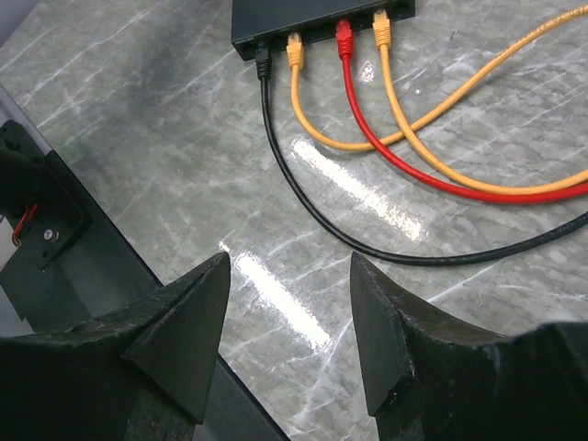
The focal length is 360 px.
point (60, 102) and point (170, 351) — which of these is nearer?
point (170, 351)

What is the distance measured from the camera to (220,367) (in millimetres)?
272

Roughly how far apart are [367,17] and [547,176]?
0.610ft

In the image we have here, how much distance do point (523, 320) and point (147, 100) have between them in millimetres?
379

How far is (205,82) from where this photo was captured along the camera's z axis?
352mm

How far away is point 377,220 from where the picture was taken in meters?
0.264

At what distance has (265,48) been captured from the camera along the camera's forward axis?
0.318 m

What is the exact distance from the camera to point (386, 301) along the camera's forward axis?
9.4 centimetres

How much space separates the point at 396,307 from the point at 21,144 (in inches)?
18.70

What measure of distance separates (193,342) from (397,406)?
0.186 feet

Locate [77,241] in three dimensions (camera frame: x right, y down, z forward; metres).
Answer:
(-0.215, 0.022, 0.345)

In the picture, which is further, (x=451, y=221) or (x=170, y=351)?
(x=451, y=221)

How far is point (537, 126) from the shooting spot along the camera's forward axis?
9.69 inches

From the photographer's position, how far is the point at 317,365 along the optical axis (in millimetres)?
251

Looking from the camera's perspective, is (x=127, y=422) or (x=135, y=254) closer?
(x=127, y=422)

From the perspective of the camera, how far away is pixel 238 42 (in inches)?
12.61

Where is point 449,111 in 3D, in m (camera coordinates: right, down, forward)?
(0.111, -0.079, 0.268)
